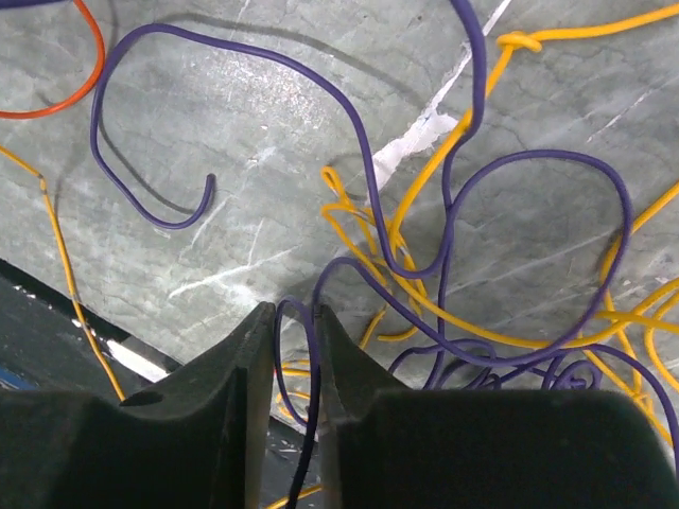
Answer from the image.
camera to pixel (x=154, y=117) distance pls Answer: About 5.1 inches
How far back from the lens is pixel (x=9, y=69)? Answer: About 5.1 inches
Is pixel (x=216, y=315) nearer the camera than pixel (x=206, y=356), or is it the reverse? Answer: Pixel (x=206, y=356)
How far away does pixel (x=187, y=229) sit from the point where this was shot? Answer: About 5.8 inches
How far off is pixel (x=188, y=145) from whoever took this picture? Answer: About 5.2 inches
Camera distance of pixel (x=136, y=63)? Answer: About 4.8 inches
